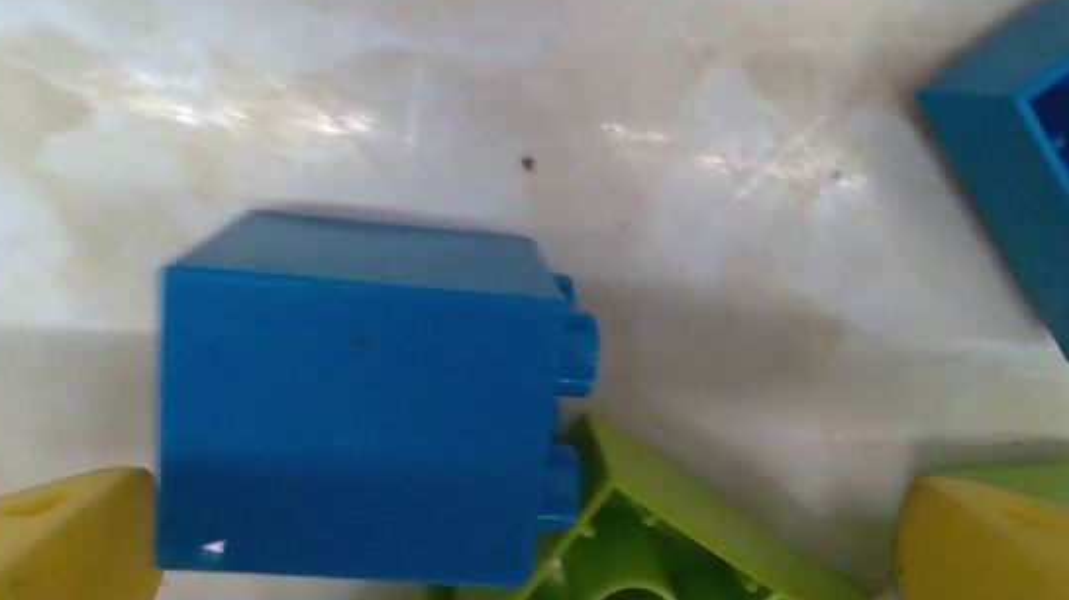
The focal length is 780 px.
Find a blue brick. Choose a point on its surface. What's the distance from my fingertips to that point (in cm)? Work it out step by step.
Where the fingertips would meet: pixel (531, 513), depth ≈ 9.4 cm
Blue brick: pixel (369, 373), depth ≈ 7.7 cm
Forward = object depth - fingertip depth = 7.7 - 9.4 = -1.7 cm
Right of the fingertips ≈ -1.6 cm
Down from the fingertips ≈ -2.0 cm
Distance = √(forward² + right² + down²) = √((-1.7)² + (-1.6)² + (-2.0)²) = 3.1 cm
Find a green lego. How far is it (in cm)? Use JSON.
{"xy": [665, 597], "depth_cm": 9.5}
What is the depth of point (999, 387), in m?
0.117
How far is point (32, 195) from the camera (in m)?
0.099
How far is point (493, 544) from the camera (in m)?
0.082
